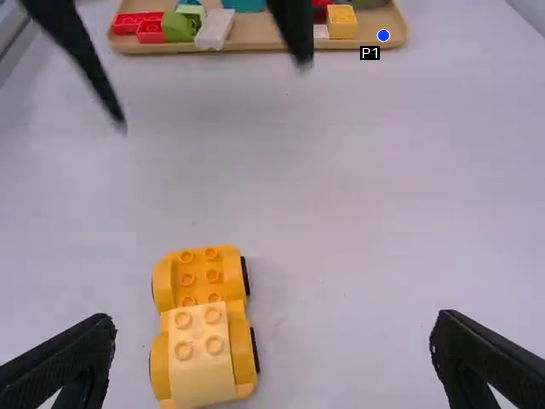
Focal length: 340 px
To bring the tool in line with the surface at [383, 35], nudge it right.
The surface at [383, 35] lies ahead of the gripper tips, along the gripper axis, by 16.2 in.
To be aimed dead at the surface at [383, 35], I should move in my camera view up.
